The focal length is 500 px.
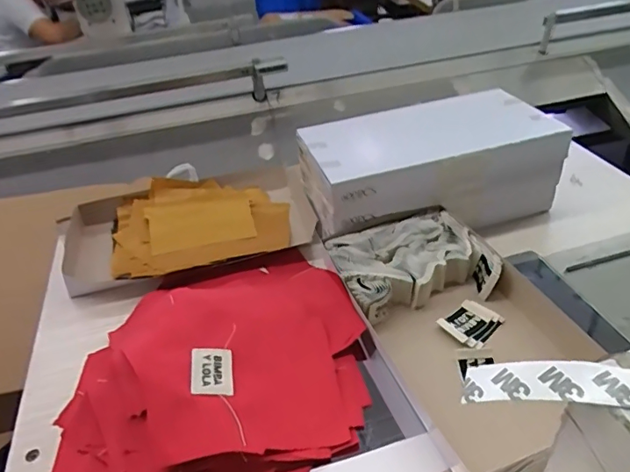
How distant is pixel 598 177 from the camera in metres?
0.729

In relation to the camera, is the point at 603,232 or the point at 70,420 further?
the point at 603,232

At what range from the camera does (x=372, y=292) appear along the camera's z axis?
19.77 inches

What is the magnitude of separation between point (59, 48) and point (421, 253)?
1.267m

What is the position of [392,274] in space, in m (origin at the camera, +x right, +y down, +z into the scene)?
(0.082, 0.040, 0.527)

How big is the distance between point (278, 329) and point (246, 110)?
798 mm

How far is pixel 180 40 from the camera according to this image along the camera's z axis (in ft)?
4.811

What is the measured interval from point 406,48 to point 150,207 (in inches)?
41.53

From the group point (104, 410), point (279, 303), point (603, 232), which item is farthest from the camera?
point (603, 232)

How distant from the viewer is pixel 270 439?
1.292 feet

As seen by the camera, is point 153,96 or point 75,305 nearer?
point 75,305

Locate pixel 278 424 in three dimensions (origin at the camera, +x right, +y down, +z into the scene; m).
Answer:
(-0.030, 0.154, 0.406)

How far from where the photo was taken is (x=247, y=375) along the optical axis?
1.435 ft

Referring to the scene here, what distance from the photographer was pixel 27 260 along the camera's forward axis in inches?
28.06

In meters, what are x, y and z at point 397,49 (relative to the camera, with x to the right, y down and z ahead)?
(0.238, -0.541, 1.443)

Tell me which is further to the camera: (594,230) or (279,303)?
(594,230)

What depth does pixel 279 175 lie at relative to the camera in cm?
75.7

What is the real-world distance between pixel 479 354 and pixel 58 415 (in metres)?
0.404

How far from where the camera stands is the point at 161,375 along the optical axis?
16.51 inches

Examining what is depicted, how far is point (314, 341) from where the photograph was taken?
49.2 centimetres

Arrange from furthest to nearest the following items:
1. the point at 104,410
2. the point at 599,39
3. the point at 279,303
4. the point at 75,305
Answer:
1. the point at 599,39
2. the point at 75,305
3. the point at 279,303
4. the point at 104,410

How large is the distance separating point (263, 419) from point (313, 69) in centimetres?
95.1

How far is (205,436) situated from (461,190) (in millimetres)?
399
